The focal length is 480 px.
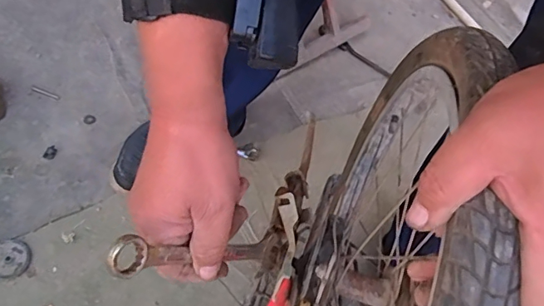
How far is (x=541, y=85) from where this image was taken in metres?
0.226

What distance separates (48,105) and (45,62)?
0.096m

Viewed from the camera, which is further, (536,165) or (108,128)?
(108,128)

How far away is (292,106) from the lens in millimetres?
966

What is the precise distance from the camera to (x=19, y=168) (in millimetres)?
771

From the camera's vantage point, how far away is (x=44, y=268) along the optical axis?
69.3 cm

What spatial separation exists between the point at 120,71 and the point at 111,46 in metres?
0.060

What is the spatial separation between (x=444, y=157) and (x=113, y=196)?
64.7cm

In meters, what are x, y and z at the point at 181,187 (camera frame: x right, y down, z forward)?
(-0.058, 0.022, 0.303)

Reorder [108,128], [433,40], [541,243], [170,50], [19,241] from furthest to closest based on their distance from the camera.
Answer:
[108,128] > [19,241] > [433,40] > [170,50] > [541,243]

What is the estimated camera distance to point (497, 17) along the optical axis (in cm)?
123.5

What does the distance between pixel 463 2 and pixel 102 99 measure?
3.067 feet

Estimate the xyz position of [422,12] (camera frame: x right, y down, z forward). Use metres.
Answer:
(0.374, -0.349, 1.200)

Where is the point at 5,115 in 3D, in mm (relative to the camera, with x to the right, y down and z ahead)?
(-457, -65, 808)

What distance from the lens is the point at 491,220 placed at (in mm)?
228

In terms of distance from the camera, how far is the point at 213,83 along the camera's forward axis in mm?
309

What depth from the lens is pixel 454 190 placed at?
22.9cm

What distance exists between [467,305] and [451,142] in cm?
7.6

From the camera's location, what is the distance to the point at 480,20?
1.235 metres

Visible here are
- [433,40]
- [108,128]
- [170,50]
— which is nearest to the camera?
[170,50]

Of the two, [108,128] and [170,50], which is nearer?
[170,50]

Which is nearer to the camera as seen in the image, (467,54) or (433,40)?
(467,54)

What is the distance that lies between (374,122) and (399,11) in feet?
2.362
